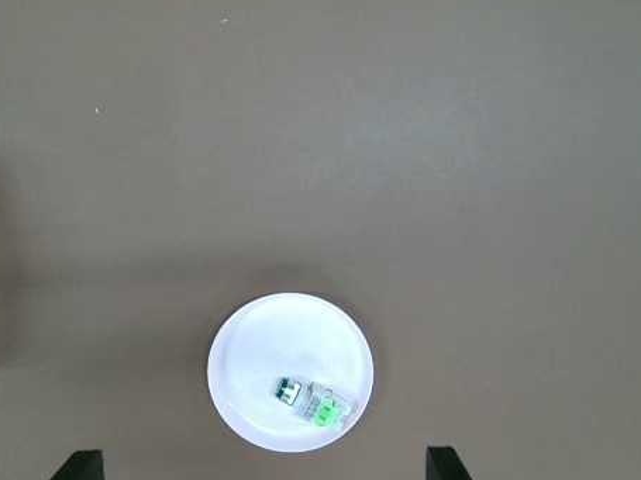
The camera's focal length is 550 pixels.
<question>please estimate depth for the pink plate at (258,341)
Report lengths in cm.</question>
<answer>About 60.5 centimetres.</answer>
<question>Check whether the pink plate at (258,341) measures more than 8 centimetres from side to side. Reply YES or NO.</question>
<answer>YES.</answer>
